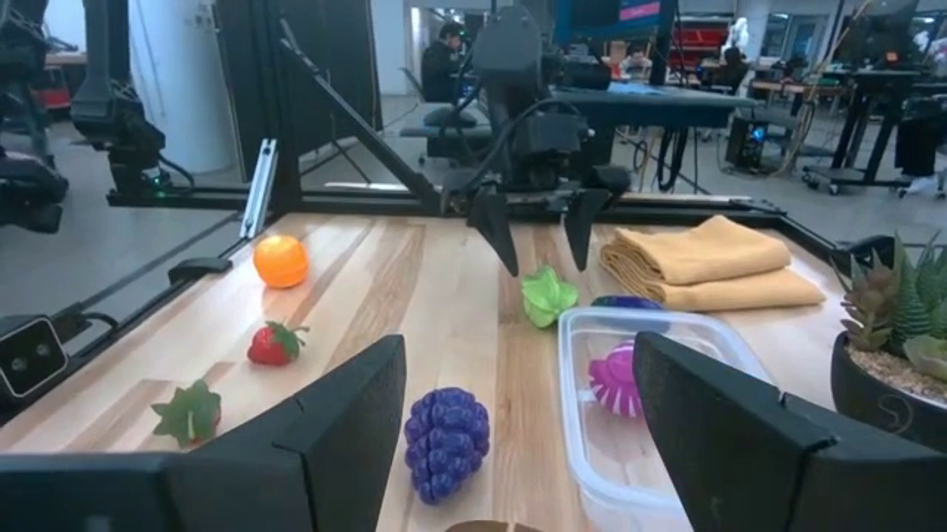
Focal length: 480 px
If a card slides sideways across the lens and the grapes at (446, 442) is still visible after the orange at (278, 262) is hidden, which side did the card come from, left or right?
A) right
B) left
B
A hand sweeping in sideways from the right side of the frame would come level with which one first, the grapes at (446, 442) or the orange at (278, 262)?
A) the grapes
B) the orange
A
If this were one lens of a stereo pair, which would show the smaller disparity between left and right images: the orange at (278, 262) or the grapes at (446, 442)?
A) the orange
B) the grapes
A
To touch the orange at (278, 262), would the camera have to travel farther than the grapes at (446, 442) is from it?
A) yes
B) no
A
